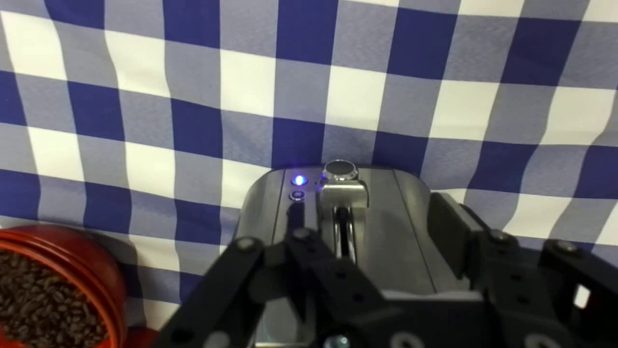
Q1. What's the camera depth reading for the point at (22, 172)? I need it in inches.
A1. The distance from the camera to the point at (22, 172) is 12.6 inches.

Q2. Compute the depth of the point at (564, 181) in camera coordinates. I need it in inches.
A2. The range from the camera to the point at (564, 181) is 11.5 inches.

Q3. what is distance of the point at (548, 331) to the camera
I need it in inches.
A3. From the viewpoint of this photo, the point at (548, 331) is 3.0 inches away.

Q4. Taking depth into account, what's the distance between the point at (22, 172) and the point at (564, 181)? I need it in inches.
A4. The point at (22, 172) and the point at (564, 181) are 18.5 inches apart.

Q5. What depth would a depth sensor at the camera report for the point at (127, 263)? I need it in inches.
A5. In camera coordinates, the point at (127, 263) has a depth of 13.8 inches.

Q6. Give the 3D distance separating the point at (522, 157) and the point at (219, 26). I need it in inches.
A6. The 3D distance between the point at (522, 157) and the point at (219, 26) comes to 10.1 inches.

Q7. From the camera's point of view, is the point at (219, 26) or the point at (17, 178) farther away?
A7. Ranking the point at (17, 178) and the point at (219, 26) by depth, the farther comes out as the point at (17, 178).

